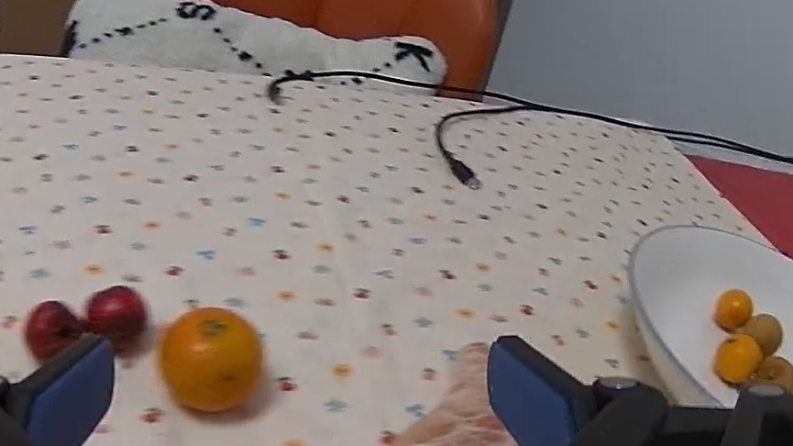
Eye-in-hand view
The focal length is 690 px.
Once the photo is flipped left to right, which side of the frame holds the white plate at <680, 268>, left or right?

left

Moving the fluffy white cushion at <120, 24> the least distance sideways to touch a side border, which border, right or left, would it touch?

left

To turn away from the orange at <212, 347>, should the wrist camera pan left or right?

right

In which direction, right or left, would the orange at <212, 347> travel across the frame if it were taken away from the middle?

left

